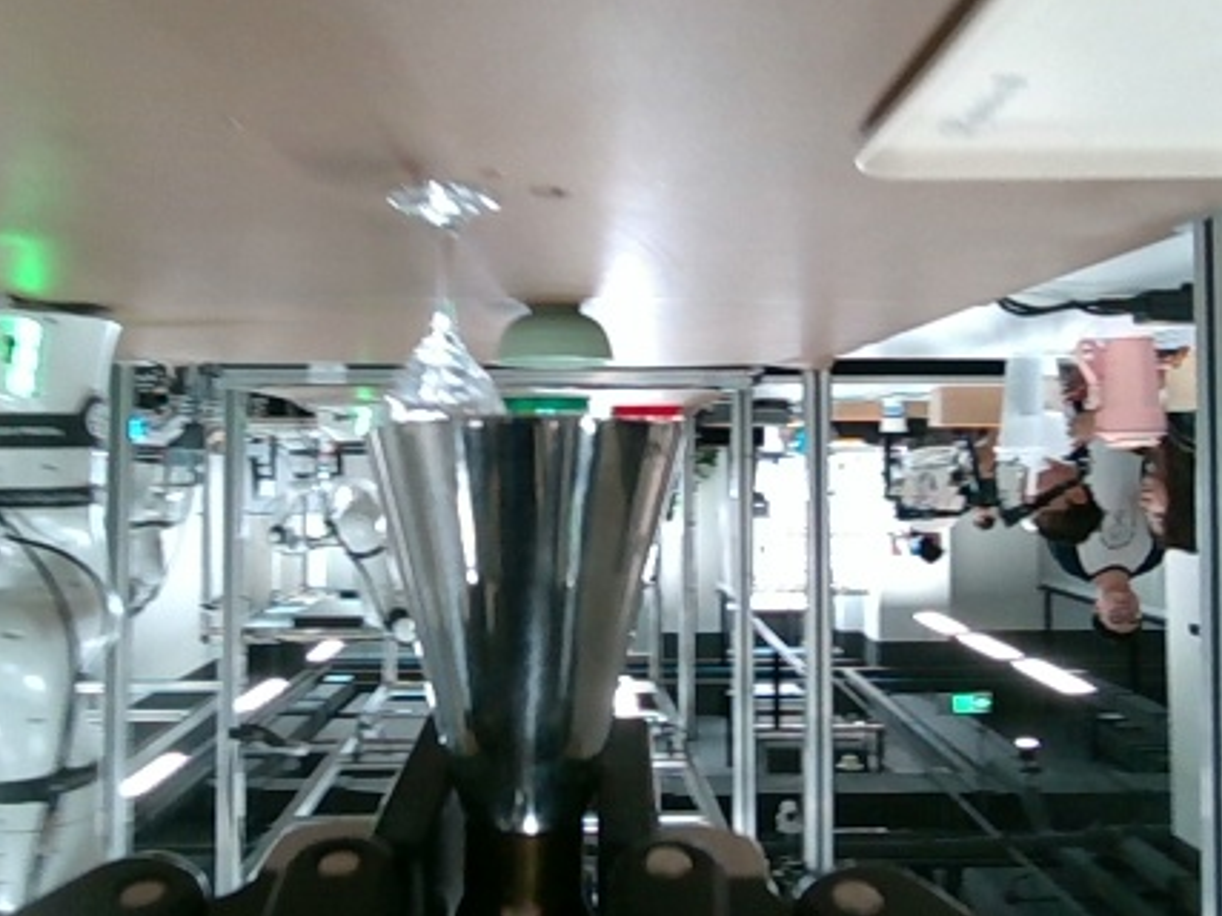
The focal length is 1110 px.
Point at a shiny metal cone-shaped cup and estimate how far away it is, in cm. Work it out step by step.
Location: (519, 516)
Edges: (525, 419), (525, 831)
Apparent size = 831 - 419 = 412 px
Real size ~ 4.9 cm
Distance = focal length * real size / apparent size = 1110 * 4.9 / 412 = 13.2 cm
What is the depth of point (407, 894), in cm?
11.9
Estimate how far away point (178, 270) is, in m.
0.937
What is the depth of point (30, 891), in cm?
113.5
